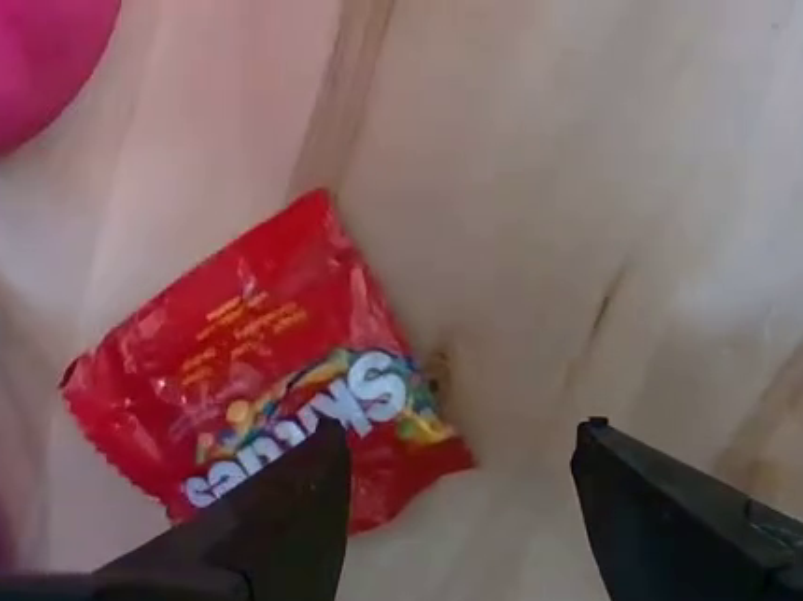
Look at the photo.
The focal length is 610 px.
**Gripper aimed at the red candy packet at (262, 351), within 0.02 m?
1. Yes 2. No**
2

